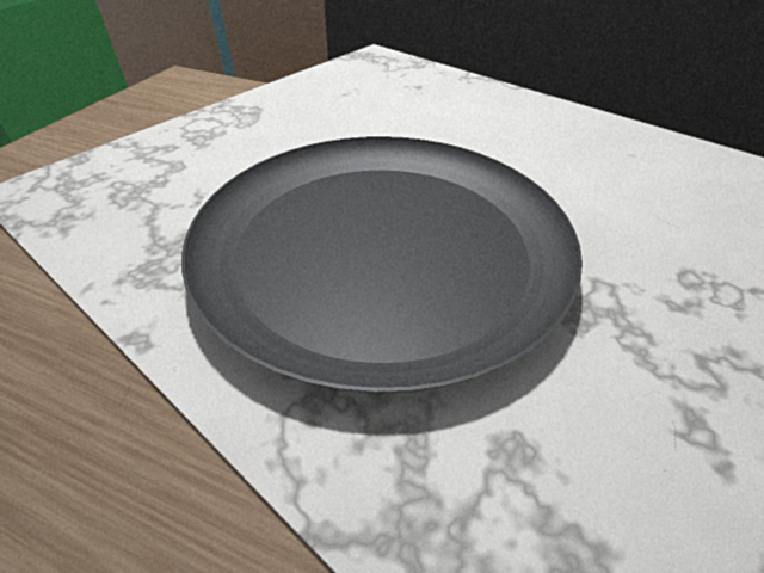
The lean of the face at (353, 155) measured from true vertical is 63°.
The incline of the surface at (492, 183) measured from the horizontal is 26°.
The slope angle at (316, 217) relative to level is 0°.
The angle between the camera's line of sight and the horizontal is 44°.
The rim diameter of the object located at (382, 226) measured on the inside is 19.9cm.
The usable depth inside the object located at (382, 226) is 1.3cm.
